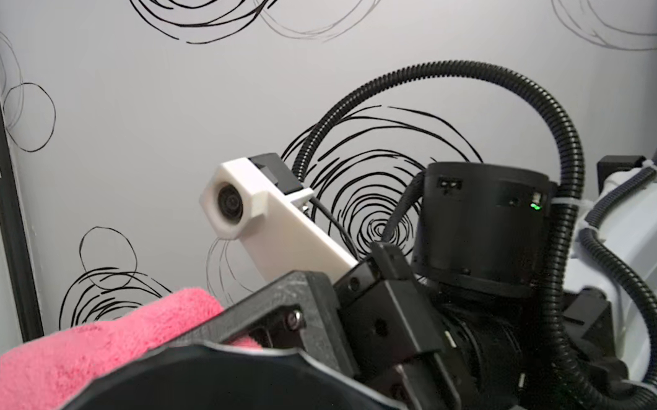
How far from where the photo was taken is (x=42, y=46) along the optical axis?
623 millimetres

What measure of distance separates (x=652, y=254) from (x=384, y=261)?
0.785 feet

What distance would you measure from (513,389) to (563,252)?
0.226ft

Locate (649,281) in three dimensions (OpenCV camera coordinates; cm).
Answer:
(19.9, 4.6, 32.7)

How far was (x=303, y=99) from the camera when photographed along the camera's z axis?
61.6 centimetres

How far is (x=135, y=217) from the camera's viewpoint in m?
0.668

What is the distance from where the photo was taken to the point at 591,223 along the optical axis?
338 millimetres

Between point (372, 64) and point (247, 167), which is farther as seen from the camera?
point (372, 64)

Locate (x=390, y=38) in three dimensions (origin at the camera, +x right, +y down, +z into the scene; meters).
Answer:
(0.075, -0.210, 0.596)

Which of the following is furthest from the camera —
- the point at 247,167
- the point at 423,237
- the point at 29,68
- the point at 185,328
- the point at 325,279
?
the point at 29,68

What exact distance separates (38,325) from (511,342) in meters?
0.832

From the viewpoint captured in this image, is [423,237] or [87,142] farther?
[87,142]

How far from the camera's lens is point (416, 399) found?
0.479 ft

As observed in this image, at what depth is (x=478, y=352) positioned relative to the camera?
0.214 metres

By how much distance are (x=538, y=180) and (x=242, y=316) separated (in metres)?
0.154

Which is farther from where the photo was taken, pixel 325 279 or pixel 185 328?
pixel 325 279

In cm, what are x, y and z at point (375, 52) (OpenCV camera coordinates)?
(5.6, -19.6, 60.0)

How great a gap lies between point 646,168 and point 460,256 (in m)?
0.225

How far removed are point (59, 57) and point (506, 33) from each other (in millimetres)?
671

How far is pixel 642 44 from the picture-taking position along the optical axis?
589 millimetres

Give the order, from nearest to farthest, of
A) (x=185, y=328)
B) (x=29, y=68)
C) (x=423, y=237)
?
(x=185, y=328) → (x=423, y=237) → (x=29, y=68)

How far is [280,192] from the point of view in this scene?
0.212m

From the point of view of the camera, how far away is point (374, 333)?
0.162m
